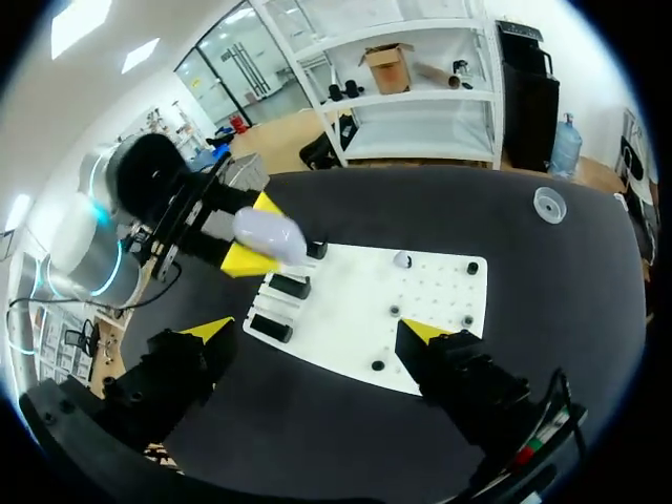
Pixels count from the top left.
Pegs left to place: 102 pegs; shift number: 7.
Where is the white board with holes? The white board is on the dark table.
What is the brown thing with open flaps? It is an open cardboard box.
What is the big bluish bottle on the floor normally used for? Holding drinking water.
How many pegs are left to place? There are 102 pegs left to place.
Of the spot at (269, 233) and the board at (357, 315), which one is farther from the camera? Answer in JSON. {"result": "board"}
